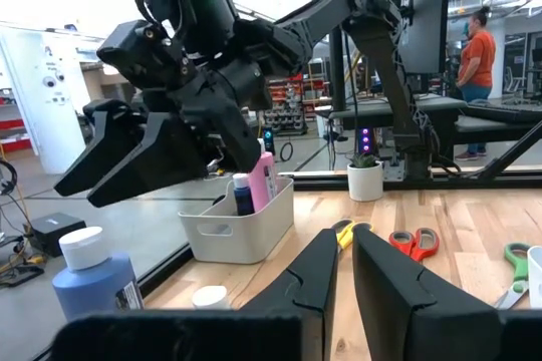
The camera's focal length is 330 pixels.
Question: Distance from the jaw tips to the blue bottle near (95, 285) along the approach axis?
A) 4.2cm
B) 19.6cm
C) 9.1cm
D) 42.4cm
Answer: C)

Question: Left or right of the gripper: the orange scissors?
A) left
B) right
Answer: B)

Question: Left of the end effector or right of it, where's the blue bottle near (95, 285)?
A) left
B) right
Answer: A)

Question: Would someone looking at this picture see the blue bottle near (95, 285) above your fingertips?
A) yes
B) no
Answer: B)

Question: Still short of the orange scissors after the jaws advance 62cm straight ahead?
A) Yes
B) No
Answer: B)

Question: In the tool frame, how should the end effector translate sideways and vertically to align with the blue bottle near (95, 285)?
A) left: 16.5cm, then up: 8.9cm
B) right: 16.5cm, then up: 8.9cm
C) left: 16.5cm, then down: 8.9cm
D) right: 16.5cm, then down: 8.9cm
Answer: C)

